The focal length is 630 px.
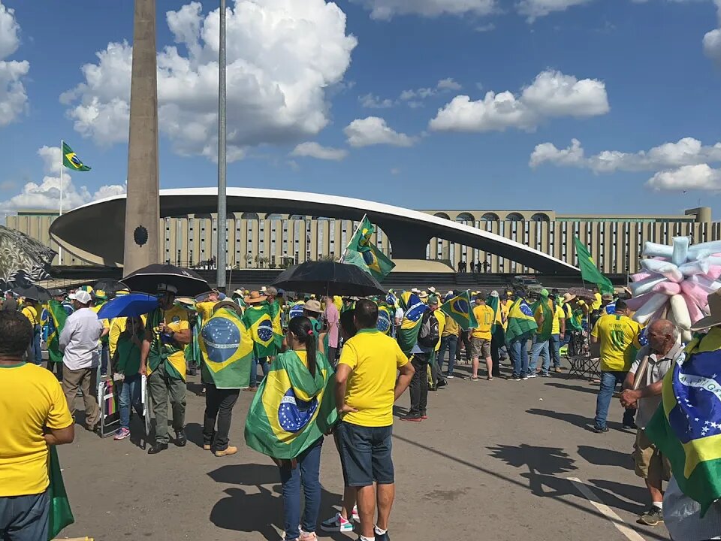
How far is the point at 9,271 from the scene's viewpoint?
389 centimetres

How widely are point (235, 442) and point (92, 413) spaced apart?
203 cm

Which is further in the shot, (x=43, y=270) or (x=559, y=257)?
(x=559, y=257)

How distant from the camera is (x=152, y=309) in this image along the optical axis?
7.05 meters

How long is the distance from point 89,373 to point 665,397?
288 inches

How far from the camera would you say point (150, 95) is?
22.8 m

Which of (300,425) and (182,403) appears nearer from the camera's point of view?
(300,425)

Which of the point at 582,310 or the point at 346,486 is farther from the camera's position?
the point at 582,310

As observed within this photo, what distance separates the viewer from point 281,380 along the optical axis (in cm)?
437

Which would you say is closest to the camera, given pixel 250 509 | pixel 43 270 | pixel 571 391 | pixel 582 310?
pixel 43 270

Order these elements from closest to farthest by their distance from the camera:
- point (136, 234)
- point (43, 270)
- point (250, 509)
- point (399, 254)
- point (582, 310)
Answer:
point (43, 270) → point (250, 509) → point (582, 310) → point (136, 234) → point (399, 254)

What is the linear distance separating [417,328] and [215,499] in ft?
14.2

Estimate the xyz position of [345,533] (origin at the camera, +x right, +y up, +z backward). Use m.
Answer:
(-0.11, -2.01, -4.85)

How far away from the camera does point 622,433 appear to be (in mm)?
8584

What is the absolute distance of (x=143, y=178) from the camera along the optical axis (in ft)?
76.1

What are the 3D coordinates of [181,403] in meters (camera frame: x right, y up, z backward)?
(-2.10, -1.56, -7.30)

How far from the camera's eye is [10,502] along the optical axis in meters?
2.86

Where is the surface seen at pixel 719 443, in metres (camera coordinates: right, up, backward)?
(1.42, -0.68, -2.59)

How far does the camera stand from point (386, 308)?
37.0ft

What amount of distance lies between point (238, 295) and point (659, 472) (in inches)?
434

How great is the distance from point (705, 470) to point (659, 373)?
9.44 feet

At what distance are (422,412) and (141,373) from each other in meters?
4.00

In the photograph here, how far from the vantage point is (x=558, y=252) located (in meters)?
80.3
